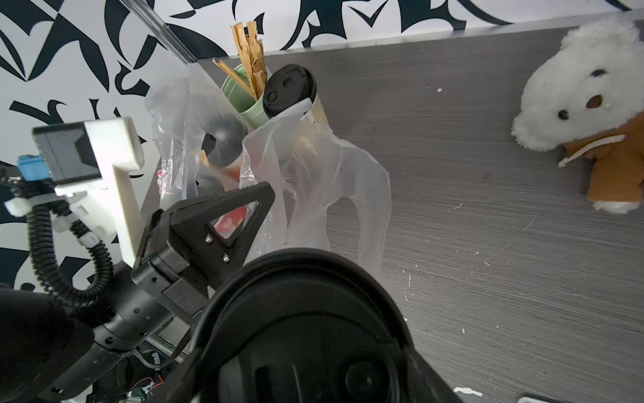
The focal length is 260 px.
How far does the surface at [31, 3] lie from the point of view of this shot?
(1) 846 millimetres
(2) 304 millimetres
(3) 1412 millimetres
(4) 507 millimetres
(4)
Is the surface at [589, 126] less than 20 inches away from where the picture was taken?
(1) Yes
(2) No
(1)
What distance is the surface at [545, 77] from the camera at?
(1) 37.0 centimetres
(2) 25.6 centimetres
(1)
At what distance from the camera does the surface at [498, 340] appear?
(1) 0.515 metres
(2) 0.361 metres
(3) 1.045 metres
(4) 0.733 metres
(2)
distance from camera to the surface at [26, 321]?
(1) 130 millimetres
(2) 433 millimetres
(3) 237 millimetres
(1)
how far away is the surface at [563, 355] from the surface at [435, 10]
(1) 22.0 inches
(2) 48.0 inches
(1)
